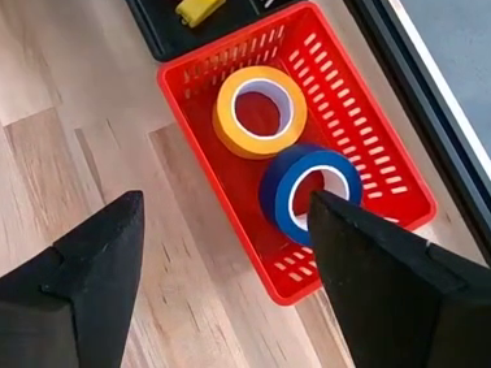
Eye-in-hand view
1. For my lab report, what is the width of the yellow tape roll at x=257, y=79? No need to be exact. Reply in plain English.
The yellow tape roll at x=257, y=79 measures 6 cm across.
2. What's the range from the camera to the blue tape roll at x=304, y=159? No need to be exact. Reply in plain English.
As far as I can tell, the blue tape roll at x=304, y=159 is 26 cm from the camera.
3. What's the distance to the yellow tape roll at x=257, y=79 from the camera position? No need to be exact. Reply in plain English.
The distance from the camera to the yellow tape roll at x=257, y=79 is 28 cm.
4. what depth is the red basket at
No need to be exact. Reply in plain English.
From the viewpoint of this photo, the red basket is 30 cm away.
